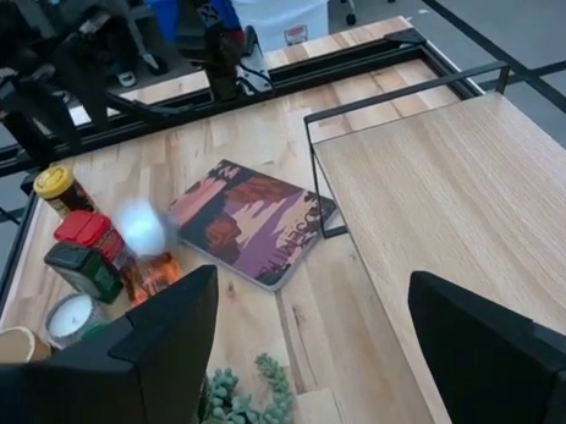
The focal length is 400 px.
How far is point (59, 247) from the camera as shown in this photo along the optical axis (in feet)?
1.512

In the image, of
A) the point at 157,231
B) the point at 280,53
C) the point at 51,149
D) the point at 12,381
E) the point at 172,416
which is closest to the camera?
the point at 12,381

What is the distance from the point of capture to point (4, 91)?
14.67 inches

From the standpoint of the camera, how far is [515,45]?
1.994 meters

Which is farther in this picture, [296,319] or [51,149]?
[51,149]

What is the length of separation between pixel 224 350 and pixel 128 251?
0.611ft

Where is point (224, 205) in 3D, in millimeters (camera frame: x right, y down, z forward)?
(-84, -9, 562)

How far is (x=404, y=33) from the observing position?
2.507 ft

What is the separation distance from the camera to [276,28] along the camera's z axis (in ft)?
5.388

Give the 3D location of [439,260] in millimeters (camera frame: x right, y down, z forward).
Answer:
(113, 35, 285)

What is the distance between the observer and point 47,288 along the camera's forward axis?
0.528 metres

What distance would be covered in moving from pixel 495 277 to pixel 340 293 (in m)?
0.202

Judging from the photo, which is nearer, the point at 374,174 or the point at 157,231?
the point at 374,174

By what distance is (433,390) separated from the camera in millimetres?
228

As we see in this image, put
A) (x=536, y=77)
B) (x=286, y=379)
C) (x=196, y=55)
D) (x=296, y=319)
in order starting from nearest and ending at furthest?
1. (x=286, y=379)
2. (x=296, y=319)
3. (x=196, y=55)
4. (x=536, y=77)

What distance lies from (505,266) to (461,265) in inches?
1.12

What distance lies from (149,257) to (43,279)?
171mm

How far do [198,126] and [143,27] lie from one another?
6.429ft

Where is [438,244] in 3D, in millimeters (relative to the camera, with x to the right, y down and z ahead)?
(115, 25, 294)

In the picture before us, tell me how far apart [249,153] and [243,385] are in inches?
14.20

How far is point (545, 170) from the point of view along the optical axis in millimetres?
322

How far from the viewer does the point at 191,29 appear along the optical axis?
61.5cm

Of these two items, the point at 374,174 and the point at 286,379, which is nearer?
the point at 374,174
